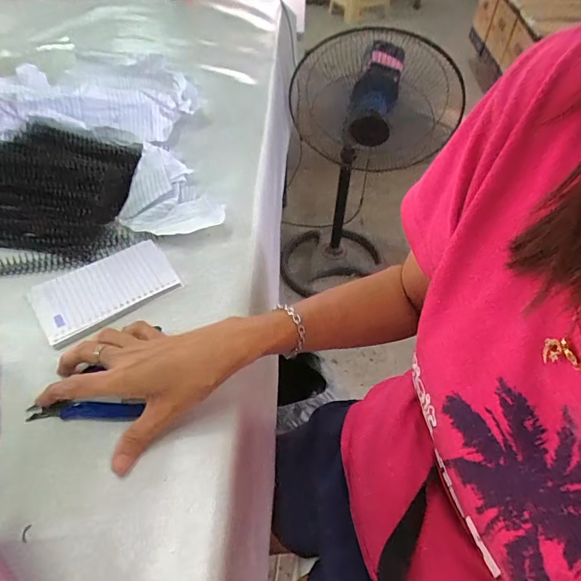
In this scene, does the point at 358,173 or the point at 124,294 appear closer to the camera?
the point at 124,294

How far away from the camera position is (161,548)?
0.29m

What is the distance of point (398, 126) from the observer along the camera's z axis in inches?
37.13

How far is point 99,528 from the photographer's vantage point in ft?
0.98

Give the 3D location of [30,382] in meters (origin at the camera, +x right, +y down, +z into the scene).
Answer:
(-0.231, 0.082, 0.372)

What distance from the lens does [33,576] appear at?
279 millimetres

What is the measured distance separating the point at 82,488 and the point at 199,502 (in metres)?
0.09

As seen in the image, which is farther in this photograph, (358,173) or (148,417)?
(358,173)

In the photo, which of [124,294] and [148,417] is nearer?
[148,417]

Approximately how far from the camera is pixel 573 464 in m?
0.21

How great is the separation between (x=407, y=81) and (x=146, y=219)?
2.127 ft

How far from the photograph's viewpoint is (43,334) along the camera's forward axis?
15.85 inches

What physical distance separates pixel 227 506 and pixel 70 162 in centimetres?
41.8

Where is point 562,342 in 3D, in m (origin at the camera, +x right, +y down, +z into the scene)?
(0.134, 0.025, 0.205)

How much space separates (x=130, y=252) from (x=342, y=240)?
1052 mm

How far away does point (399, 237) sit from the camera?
152.2cm

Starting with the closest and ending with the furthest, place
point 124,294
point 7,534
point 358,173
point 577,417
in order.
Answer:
point 577,417
point 7,534
point 124,294
point 358,173

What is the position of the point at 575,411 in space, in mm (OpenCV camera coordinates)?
(139, 59, 203)

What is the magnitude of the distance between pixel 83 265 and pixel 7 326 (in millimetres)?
95

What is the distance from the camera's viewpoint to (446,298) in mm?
288

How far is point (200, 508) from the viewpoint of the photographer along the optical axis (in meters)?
0.31

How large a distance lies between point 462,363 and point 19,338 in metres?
0.40

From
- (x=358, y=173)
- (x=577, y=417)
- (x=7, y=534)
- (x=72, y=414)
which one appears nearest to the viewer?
(x=577, y=417)
